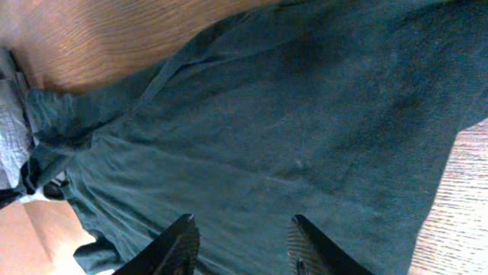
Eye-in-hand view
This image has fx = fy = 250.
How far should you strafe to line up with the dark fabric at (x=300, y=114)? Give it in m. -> Roughly 0.036 metres to the right.
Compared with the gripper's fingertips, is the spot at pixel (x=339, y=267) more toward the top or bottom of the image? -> The spot at pixel (x=339, y=267) is nearer the bottom of the image than the gripper's fingertips.
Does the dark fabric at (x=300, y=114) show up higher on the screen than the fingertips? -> Yes.
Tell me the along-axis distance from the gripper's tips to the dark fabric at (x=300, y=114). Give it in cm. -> 7.4 centimetres.
